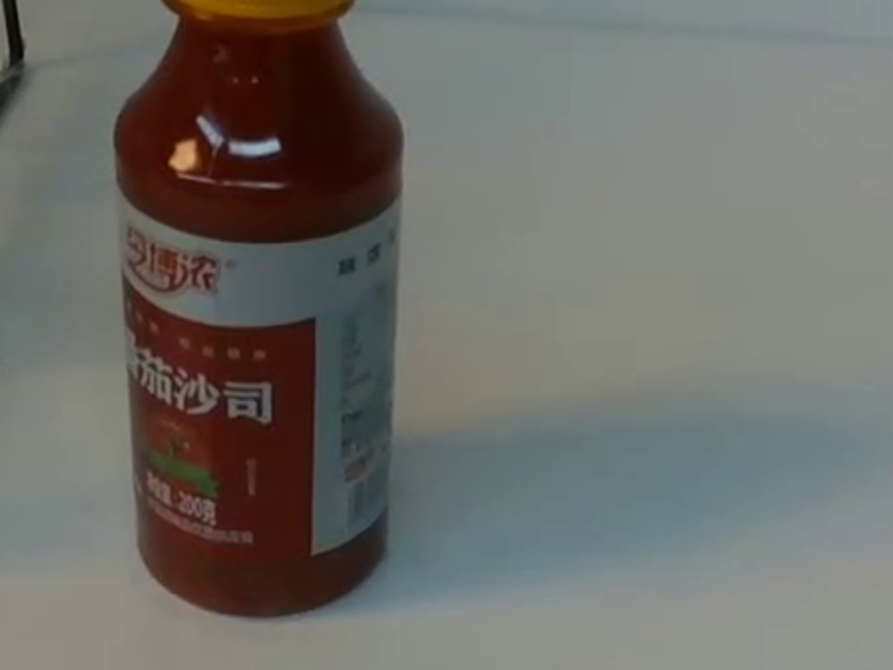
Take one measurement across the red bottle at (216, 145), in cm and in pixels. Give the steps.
Physical size ≈ 4.9 cm
Edge pixels: (114, 145), (401, 145)
Size in the image = 401 - 114 = 287 px
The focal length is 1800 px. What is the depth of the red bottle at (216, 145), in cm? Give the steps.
Depth = focal length · physical size / size in the image = 1800 · 4.9 / 287 = 30.7 cm
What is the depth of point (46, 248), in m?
0.469
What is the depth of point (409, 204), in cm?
49.3
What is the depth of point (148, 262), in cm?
31.2
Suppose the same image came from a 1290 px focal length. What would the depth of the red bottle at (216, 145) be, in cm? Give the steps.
Depth = focal length · physical size / size in the image = 1290 · 4.9 / 287 = 22.0 cm
